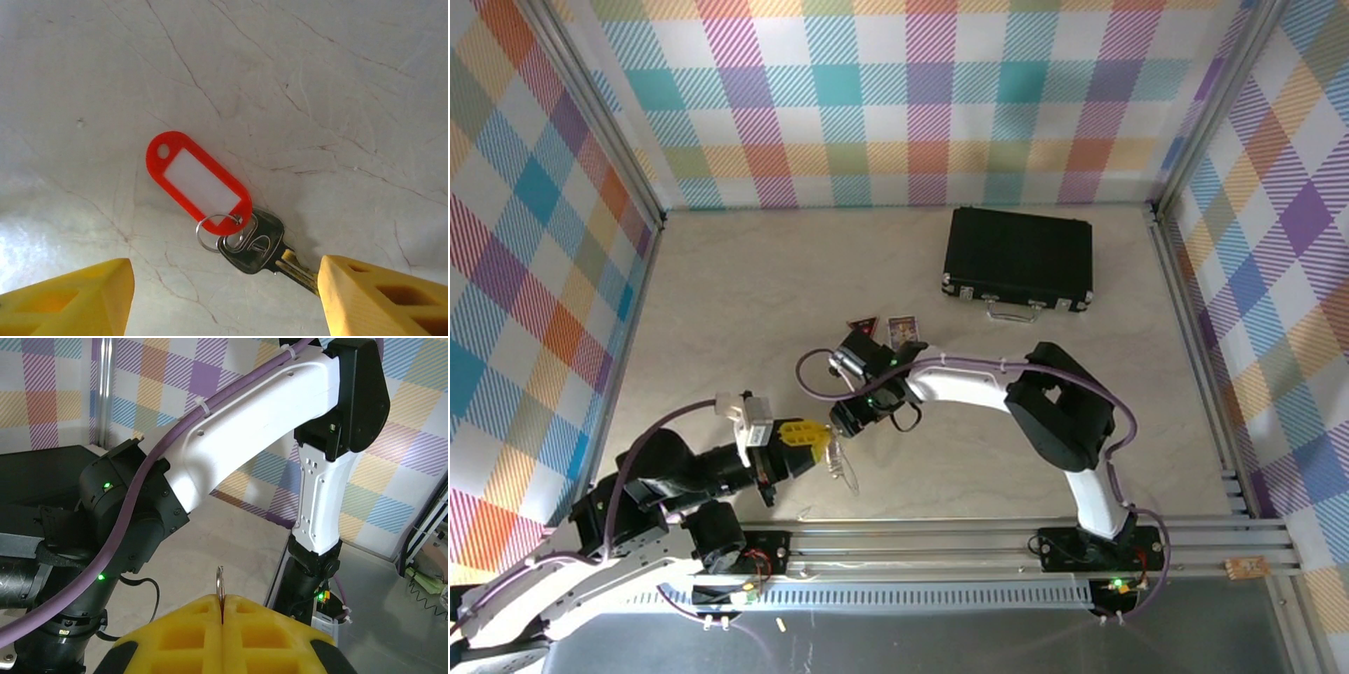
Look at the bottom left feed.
1. The point at [21, 663] or the point at [162, 554]: which one is nearer the camera?
The point at [21, 663].
2. How far is it from the point at [236, 647] over to the point at [61, 503] (mm)?
570 mm.
3. Which of the point at [215, 375] and the point at [236, 647] is at the greater distance from the camera?
The point at [215, 375].
4. Which one's nearer, the point at [61, 503] or the point at [403, 434]?
The point at [61, 503].
5. is the point at [168, 541] closer than 440 mm to the camera
(yes/no)
No.
